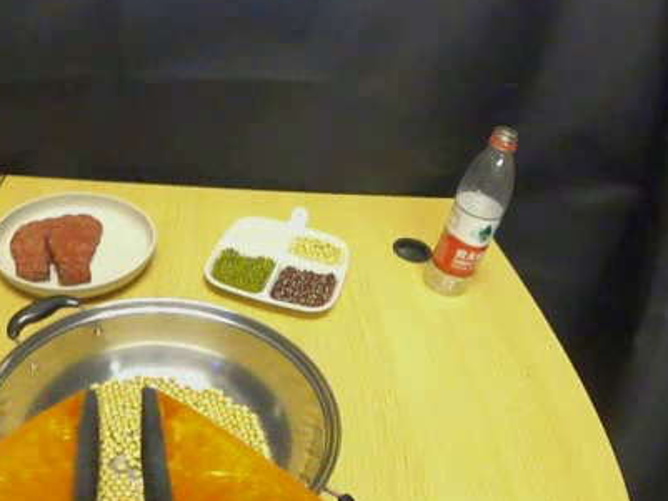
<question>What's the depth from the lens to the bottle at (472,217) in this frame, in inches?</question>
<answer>24.1 inches</answer>
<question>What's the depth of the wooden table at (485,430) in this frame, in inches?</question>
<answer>19.7 inches</answer>
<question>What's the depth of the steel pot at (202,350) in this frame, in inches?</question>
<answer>18.8 inches</answer>
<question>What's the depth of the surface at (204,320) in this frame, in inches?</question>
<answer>18.6 inches</answer>
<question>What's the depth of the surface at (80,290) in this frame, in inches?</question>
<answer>20.5 inches</answer>
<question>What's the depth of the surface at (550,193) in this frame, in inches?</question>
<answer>35.9 inches</answer>
